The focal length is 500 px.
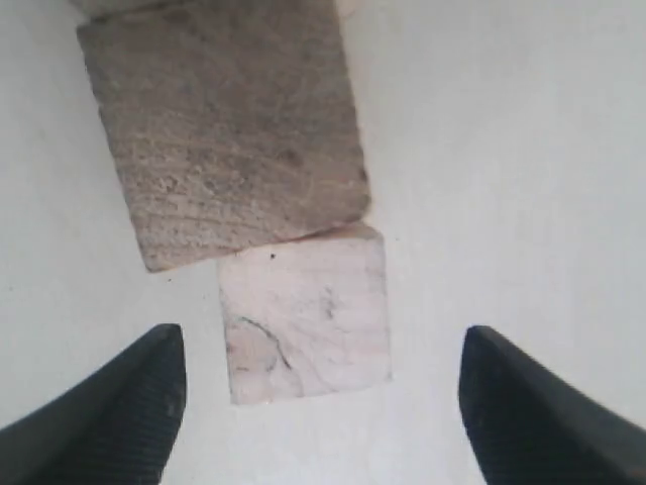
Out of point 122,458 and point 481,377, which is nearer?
point 122,458

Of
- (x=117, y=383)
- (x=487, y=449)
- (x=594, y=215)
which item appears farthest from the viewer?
(x=594, y=215)

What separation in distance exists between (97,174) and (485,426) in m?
0.122

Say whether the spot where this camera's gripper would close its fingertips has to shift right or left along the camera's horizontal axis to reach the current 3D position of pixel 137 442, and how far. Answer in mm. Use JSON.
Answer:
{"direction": "left", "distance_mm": 37}

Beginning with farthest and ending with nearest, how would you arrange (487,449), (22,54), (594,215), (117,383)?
(594,215)
(22,54)
(487,449)
(117,383)

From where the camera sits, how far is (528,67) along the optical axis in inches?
5.96

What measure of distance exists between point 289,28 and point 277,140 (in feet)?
0.072

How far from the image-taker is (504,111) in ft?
0.503

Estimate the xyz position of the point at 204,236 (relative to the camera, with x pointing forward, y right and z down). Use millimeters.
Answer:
(105, -25, 3)

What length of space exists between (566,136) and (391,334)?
0.083 m

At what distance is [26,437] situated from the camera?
0.071 m

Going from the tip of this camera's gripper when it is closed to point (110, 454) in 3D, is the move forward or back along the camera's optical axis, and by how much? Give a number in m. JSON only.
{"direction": "back", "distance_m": 0.034}

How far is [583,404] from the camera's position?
8.3 centimetres

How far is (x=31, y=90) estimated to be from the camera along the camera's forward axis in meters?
0.140

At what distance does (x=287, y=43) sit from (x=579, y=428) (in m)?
0.084

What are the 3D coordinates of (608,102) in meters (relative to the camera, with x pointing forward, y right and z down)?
(0.156, 0.089, -0.038)

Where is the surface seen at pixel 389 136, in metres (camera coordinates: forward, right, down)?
(0.151, 0.020, -0.026)

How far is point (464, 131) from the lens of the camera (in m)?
0.153

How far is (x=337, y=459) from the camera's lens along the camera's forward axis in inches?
6.61

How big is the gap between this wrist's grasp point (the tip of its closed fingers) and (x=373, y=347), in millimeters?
12

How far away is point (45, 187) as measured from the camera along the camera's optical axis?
145 mm

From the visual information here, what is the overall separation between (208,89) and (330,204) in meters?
0.034

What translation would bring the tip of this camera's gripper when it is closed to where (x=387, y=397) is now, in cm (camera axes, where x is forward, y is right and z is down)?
(4.6, 2.0, 2.4)

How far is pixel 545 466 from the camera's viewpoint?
85 mm

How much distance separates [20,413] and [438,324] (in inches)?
5.29

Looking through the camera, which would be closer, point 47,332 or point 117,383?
point 117,383

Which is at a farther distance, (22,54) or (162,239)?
(22,54)
